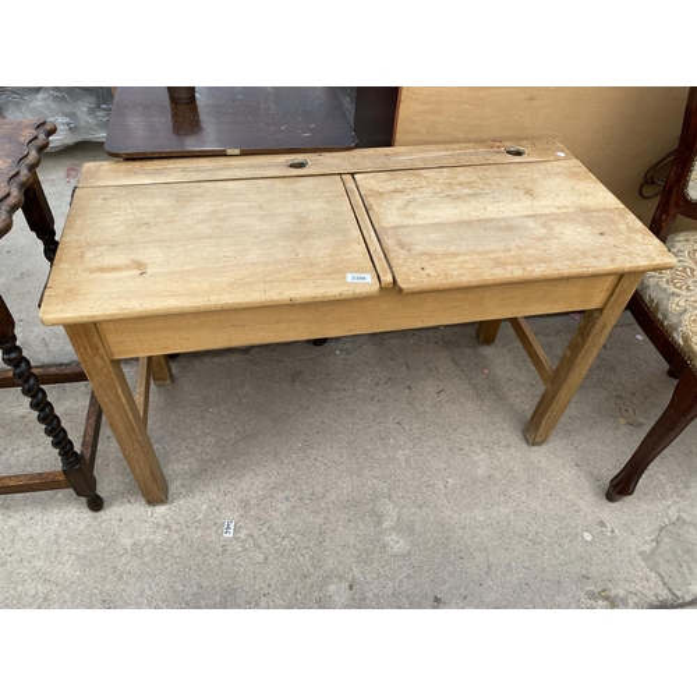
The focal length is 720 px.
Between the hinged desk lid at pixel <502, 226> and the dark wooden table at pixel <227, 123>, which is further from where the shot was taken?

The farther one is the dark wooden table.

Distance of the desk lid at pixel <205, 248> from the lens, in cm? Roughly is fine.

The desk lid at pixel <205, 248> sits about 119 cm away.

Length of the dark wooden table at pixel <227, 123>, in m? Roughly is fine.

Estimated 0.49 m.

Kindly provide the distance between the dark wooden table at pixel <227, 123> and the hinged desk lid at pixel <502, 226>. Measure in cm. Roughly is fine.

The distance is about 61 cm.

